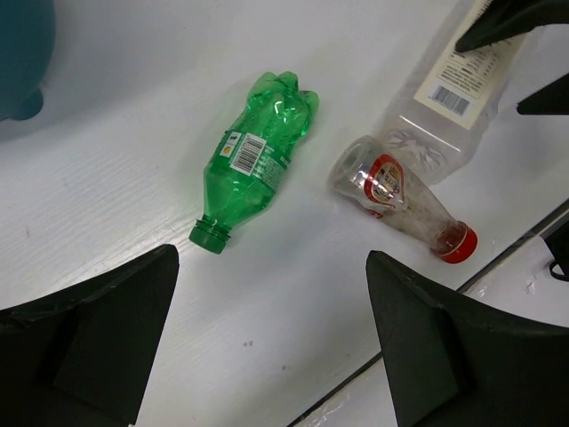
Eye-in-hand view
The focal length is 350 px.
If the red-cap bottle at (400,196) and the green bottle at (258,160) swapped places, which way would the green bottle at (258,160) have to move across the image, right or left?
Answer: Right.
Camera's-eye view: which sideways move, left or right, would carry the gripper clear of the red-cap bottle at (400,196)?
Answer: Left.
